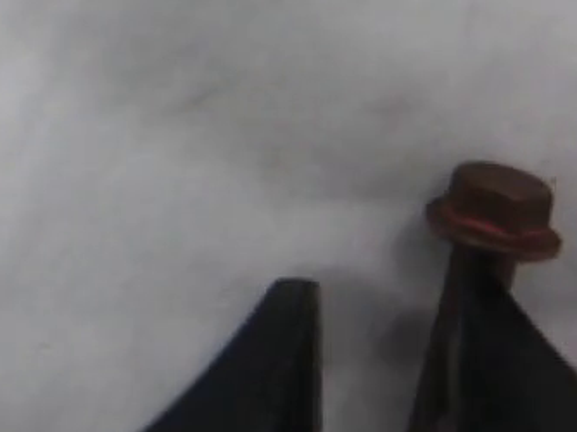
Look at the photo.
The segment joining pixel column 555, row 396 and the bolt at column 491, row 209 has a length of 1.6 inches.
A straight line from pixel column 123, row 127 to pixel column 21, row 66 would be 0.6 inches long.
The bolt at column 491, row 209 sits 4.8 inches from the camera.
Along the camera's viewing axis, pixel column 31, row 242 is 4.9 inches out.
